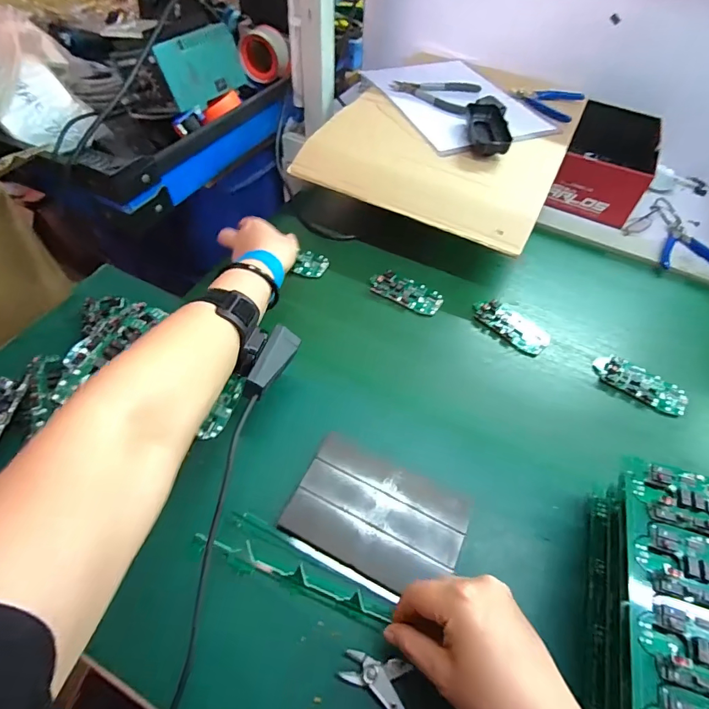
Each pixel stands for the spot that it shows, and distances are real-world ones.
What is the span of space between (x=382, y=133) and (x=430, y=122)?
81mm

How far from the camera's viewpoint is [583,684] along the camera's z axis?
307mm

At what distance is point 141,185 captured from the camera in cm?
52.4

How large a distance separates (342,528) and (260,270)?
0.245m

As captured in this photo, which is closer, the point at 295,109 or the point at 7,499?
the point at 7,499

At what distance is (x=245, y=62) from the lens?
2.408 ft

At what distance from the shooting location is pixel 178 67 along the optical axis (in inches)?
22.48

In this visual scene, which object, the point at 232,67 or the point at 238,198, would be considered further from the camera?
the point at 238,198

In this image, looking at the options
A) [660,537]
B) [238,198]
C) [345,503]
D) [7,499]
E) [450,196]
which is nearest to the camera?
[7,499]

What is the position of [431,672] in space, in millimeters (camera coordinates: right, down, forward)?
(49, 198, 265)

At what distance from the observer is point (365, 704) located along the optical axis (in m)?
0.302

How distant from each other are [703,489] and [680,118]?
73.7 centimetres

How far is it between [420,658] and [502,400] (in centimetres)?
26.8

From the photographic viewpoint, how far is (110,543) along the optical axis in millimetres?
216

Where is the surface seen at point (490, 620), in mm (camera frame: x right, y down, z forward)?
(82, 158, 251)

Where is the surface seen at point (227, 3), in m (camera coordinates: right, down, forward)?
(-0.264, -0.737, 0.848)

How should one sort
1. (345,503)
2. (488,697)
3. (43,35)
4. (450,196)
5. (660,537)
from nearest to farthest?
(488,697)
(660,537)
(345,503)
(450,196)
(43,35)

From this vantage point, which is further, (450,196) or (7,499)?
(450,196)

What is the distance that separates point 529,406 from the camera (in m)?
0.456

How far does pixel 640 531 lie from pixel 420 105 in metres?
0.627

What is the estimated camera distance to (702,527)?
0.296m

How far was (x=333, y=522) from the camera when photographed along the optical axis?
362 millimetres

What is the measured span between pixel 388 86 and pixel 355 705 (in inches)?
30.60
